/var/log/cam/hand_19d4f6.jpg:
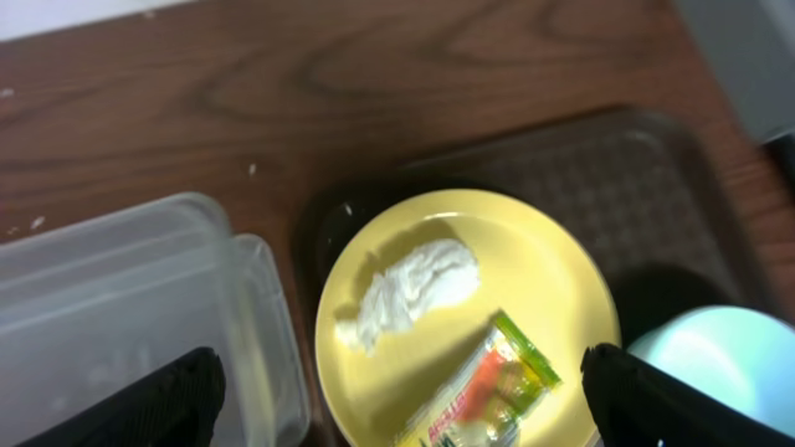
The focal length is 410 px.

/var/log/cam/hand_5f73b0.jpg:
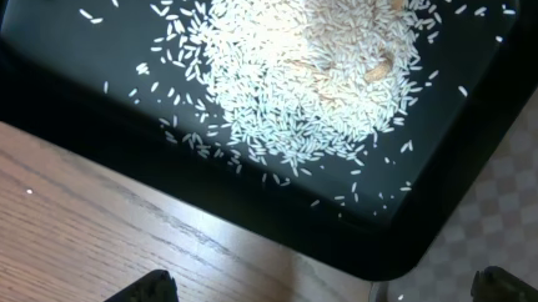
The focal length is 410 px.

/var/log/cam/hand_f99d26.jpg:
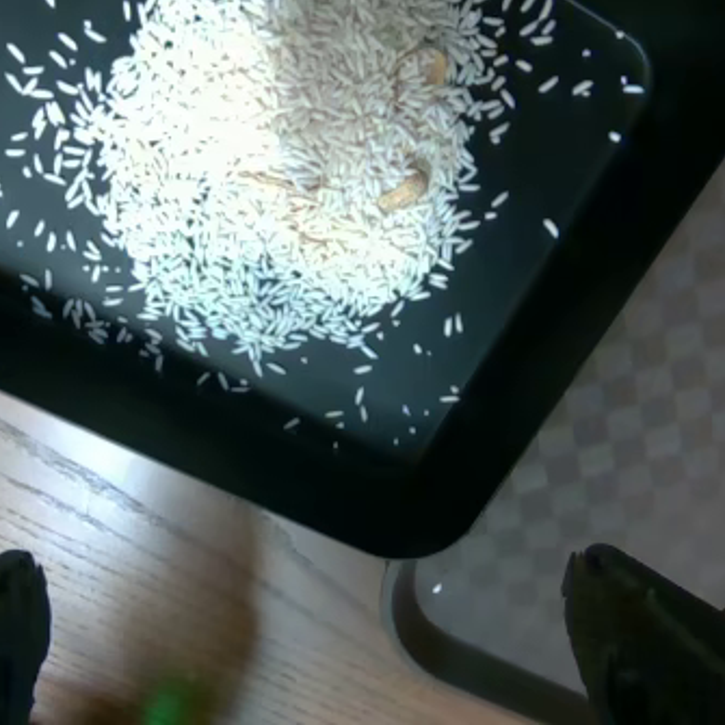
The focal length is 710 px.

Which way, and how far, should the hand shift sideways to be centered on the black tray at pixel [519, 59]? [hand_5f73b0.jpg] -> Should be 10.6 cm to the right.
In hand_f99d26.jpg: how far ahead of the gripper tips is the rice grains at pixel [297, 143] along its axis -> Around 15.3 cm forward.
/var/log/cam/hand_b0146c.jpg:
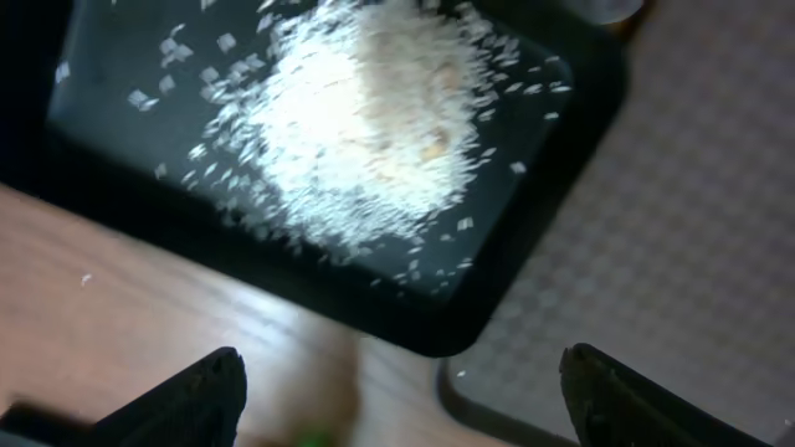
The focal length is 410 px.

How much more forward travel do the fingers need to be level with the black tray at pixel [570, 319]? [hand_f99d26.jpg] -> 13.3 cm more.
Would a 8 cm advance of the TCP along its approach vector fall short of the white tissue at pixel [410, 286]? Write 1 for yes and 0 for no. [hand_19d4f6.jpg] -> 1
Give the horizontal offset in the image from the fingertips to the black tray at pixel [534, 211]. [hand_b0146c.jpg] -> Looks like 7.5 cm to the right.
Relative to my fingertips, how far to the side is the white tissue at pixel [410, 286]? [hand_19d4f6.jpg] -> Roughly 0.7 cm to the right.
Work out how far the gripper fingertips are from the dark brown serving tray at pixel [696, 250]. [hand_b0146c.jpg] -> I estimate 25.3 cm.
